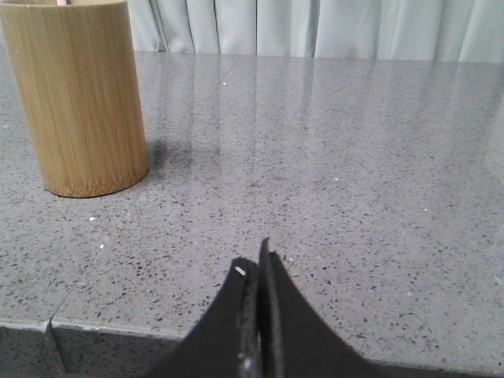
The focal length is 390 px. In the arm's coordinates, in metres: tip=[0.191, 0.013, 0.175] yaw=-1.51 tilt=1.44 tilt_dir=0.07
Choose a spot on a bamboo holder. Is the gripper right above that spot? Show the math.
Bamboo holder: pixel (71, 51)
Going straight down, the gripper lands: below the picture
Error right in the picture ≈ -0.112 m
Error up in the picture ≈ 0.159 m
Picture right, in the arm's axes = (cos(yaw), sin(yaw)) = (cos(-1.51), sin(-1.51)) = (0.061, -0.998)
Picture up, in the arm's axes = (-sin(yaw), cos(yaw)) = (0.998, 0.061)
Move = error right × picture right + error up × picture up = -0.112 × (0.061, -0.998) + 0.159 × (0.998, 0.061) = (0.152, 0.121) m
Goal = tip + move = (0.191, 0.013) + (0.152, 0.121) = (0.343, 0.134) m
Length of the move = √(0.152² + 0.121²) = 0.194 m
Lined up (within 0.02 m)? 0.194 ≥ 0.02, so no
